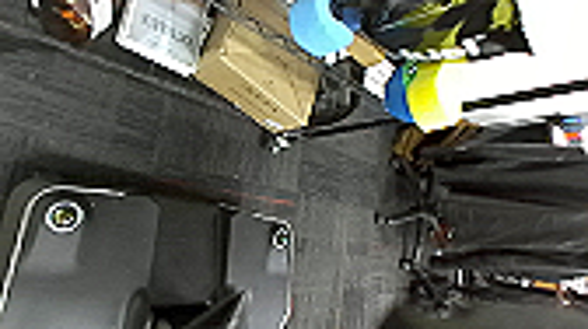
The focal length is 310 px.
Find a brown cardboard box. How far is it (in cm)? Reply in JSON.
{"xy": [260, 78], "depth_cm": 78.5}
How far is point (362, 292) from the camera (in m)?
1.617
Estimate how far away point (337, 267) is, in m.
1.494
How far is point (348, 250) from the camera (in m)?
1.559
